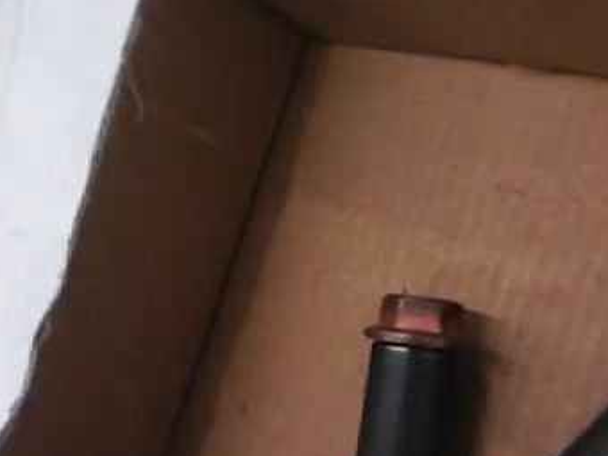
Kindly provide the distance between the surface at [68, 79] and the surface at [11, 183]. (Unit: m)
Measured point to point, the surface at [68, 79] and the surface at [11, 183] are 0.034 meters apart.
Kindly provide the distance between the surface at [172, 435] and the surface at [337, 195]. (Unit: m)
Measured point to point, the surface at [172, 435] and the surface at [337, 195] are 0.067 meters apart.
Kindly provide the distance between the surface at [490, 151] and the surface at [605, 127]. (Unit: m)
Measured point to point, the surface at [490, 151] and the surface at [605, 127] are 0.022 meters apart.
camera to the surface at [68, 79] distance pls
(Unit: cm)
The surface at [68, 79] sits 25.2 centimeters from the camera.
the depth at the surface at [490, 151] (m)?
Looking through the camera, the surface at [490, 151] is about 0.180 meters away.
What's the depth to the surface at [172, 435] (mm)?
The surface at [172, 435] appears at a camera distance of 200 millimeters.
